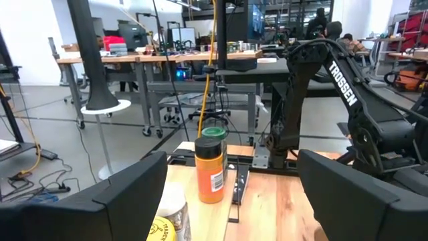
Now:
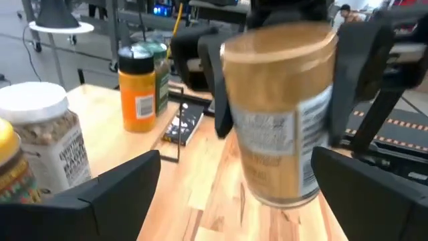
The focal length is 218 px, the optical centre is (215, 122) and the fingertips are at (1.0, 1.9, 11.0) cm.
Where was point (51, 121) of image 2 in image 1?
[178, 212]
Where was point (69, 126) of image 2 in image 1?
[185, 212]
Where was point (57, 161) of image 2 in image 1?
[183, 240]
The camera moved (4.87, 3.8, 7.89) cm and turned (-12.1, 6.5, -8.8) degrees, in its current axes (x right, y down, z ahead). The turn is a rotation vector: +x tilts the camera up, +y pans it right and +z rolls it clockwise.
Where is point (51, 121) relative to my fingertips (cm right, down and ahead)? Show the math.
Match in image 1: (178, 212)
Lens distortion: small
Without the rotation = (178, 212) rotated by (12.1, -6.5, 8.8) degrees = (145, 155)
Parallax in x = 145 - 51 = 94 px
Pixels from centre = 145 - 215 = -70 px
Depth = (focal length * move right - pixels from centre * move ahead) / parallax = (218 * 4.87 - (-70) * 7.89) / 94 = (1061.66 - (-552.3)) / 94 = 1613.96 / 94 = 17.2 cm
Right of the camera ≈ -13.2 cm
Down from the camera ≈ -0.1 cm
From the fingertips = (right, down, depth) - fingertips = (-13.2, -0.1, 17.2) - (1.0, 1.9, 11.0) = (-14.2, -2.0, 6.2) cm
Between the fingers? no
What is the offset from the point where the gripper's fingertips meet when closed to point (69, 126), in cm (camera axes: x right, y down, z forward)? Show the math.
Match in image 1: (185, 212)
Lens distortion: small
Without the rotation = (185, 212) rotated by (12.1, -6.5, 8.8) degrees = (152, 156)
Parallax in x = 152 - 69 = 83 px
Pixels from centre = 152 - 215 = -63 px
Depth = (focal length * move right - pixels from centre * move ahead) / parallax = (218 * 4.87 - (-63) * 7.89) / 83 = (1061.66 - (-497.07)) / 83 = 1558.73 / 83 = 18.8 cm
Right of the camera ≈ -12.8 cm
Down from the camera ≈ 0.3 cm
From the fingertips = (right, down, depth) - fingertips = (-12.8, 0.3, 18.8) - (1.0, 1.9, 11.0) = (-13.8, -1.6, 7.8) cm
Between the fingers? no
